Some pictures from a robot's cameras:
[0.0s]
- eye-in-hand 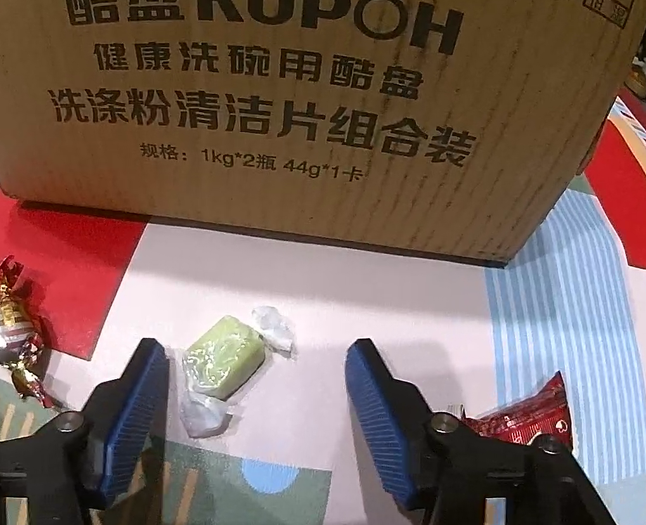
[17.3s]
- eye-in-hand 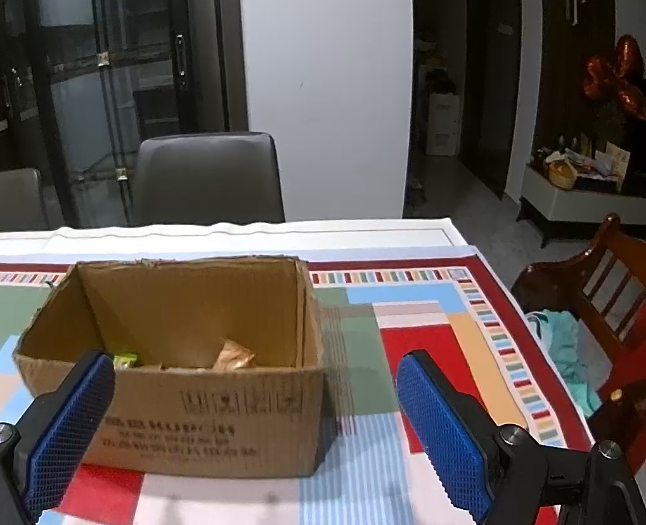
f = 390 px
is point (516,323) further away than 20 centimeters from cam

Yes.

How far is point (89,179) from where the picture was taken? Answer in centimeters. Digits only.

151.7

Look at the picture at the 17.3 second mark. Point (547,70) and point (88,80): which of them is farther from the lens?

point (547,70)

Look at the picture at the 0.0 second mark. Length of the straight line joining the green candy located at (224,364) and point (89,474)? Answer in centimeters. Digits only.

5.8

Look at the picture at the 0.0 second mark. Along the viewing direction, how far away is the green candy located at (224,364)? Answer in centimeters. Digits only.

11.3

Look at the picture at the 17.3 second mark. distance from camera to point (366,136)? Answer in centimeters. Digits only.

138.7

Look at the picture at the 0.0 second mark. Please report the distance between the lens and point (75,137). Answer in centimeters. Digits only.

10.9

